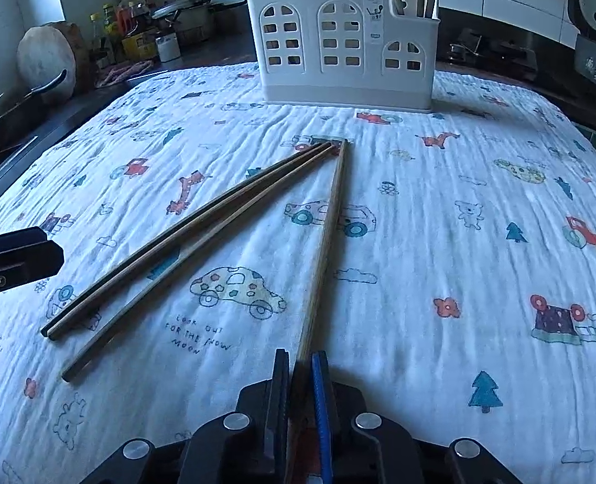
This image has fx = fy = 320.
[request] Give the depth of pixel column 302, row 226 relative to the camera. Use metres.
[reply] That's 0.186 metres.
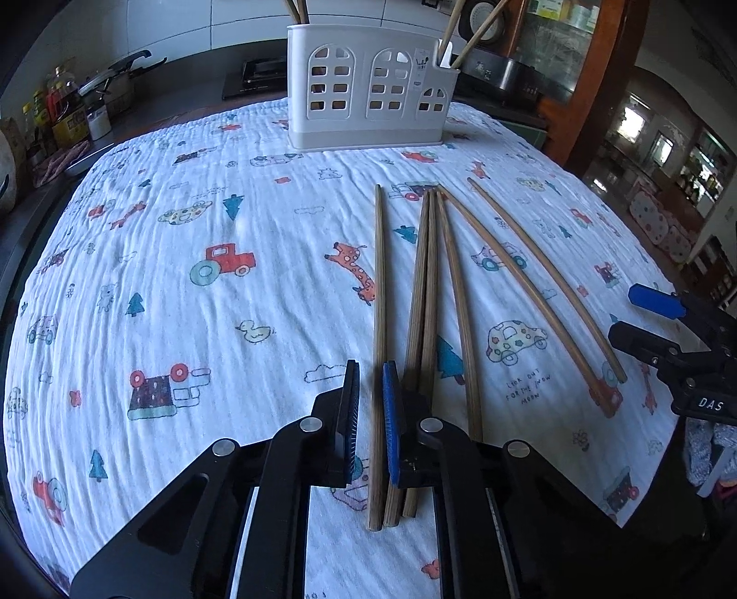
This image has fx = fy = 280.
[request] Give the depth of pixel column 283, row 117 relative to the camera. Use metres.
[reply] That's 0.337 metres.
